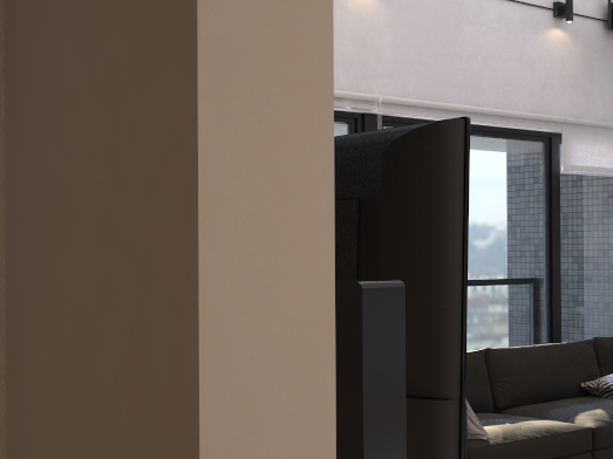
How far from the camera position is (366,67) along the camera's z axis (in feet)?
19.6

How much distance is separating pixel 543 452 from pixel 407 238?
3.18m

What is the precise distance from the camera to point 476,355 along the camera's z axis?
19.0ft

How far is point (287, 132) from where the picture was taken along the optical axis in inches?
32.5

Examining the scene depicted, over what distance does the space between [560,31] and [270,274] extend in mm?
6545

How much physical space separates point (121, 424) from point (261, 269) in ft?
0.63

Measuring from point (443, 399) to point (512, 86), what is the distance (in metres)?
4.91

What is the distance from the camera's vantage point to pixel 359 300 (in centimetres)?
134

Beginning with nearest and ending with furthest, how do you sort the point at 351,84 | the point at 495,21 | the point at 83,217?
the point at 83,217, the point at 351,84, the point at 495,21

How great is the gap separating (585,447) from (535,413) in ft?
1.63

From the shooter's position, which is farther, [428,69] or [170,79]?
[428,69]

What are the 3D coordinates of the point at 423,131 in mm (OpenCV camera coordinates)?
(238, -199, 2102)

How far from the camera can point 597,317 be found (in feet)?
23.8

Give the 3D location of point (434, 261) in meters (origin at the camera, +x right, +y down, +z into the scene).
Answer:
(0.26, 0.06, 2.08)

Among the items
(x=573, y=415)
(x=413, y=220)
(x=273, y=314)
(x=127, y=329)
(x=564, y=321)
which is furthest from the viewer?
(x=564, y=321)

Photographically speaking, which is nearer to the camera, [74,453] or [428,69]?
[74,453]

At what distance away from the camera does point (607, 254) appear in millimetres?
7342

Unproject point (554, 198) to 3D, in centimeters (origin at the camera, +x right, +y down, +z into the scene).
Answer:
(169, -21, 697)

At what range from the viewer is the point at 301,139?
2.74ft

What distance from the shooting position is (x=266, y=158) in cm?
81

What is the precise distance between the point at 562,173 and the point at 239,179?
6533 millimetres

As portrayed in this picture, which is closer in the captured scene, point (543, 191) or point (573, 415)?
point (573, 415)

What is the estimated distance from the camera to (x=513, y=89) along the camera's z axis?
6.68 m
